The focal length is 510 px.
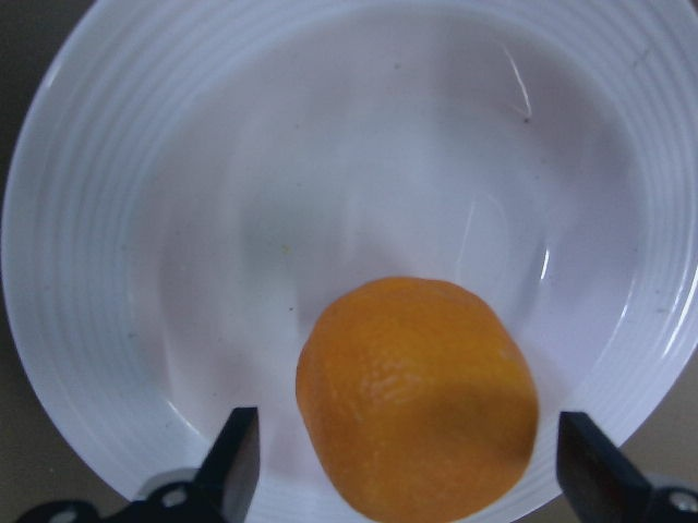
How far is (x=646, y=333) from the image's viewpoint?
0.597 ft

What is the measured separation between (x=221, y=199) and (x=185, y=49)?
45 millimetres

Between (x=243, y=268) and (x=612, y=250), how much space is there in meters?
0.124

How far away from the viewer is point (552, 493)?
19.9cm

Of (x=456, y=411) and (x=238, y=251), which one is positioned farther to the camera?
(x=238, y=251)

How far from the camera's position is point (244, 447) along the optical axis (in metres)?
0.131

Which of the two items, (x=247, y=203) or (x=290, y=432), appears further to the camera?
(x=290, y=432)

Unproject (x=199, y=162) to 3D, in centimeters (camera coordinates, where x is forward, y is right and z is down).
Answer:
(14.0, -4.2, -2.8)

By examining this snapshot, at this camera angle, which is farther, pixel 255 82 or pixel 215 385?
pixel 215 385

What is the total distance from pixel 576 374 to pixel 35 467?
0.213m

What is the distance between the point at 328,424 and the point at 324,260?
0.189 ft

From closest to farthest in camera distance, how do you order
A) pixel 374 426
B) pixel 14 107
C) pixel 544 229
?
pixel 374 426 → pixel 14 107 → pixel 544 229

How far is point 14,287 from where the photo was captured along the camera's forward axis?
0.436ft

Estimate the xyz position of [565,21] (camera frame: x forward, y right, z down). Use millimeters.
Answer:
(132, 56, -63)

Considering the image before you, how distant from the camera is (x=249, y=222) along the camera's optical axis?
15.9 centimetres

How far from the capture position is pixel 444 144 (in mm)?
160

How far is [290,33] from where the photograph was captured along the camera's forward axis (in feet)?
0.408

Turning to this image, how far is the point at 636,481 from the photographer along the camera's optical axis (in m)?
0.111

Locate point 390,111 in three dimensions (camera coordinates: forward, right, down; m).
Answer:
(0.151, 0.012, -0.045)

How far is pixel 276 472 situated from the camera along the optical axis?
184mm

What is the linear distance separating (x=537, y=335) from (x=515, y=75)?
96 mm

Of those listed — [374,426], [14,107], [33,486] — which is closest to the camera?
[374,426]
